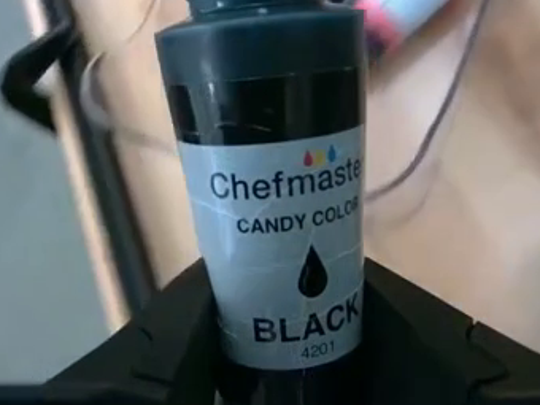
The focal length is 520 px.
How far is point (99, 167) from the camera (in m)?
0.365
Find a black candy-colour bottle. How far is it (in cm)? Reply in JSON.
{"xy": [262, 61], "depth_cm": 7.0}
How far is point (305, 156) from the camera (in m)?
0.074
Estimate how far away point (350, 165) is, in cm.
7.9
